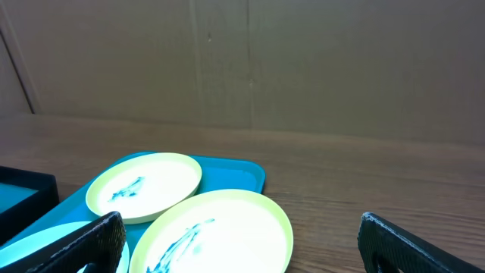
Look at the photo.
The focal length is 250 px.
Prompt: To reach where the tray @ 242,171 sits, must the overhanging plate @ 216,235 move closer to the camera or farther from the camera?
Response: farther

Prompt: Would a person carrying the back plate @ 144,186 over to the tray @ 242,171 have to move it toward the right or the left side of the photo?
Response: right

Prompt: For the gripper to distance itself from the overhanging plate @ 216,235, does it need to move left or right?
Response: right

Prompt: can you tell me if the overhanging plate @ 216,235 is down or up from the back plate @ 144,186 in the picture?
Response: down

